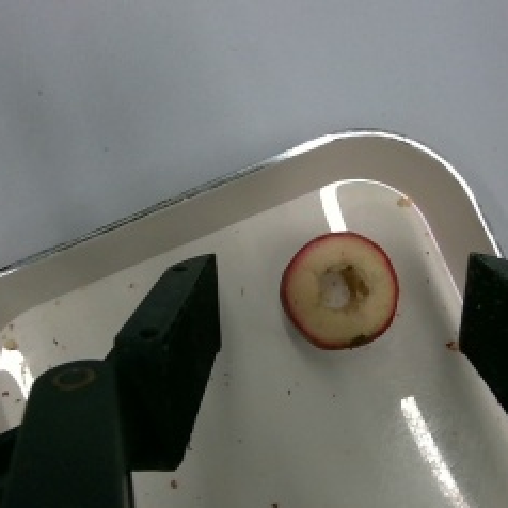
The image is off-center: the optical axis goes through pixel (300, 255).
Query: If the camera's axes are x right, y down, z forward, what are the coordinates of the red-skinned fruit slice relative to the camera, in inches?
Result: (0.4, 0.2, 4.5)
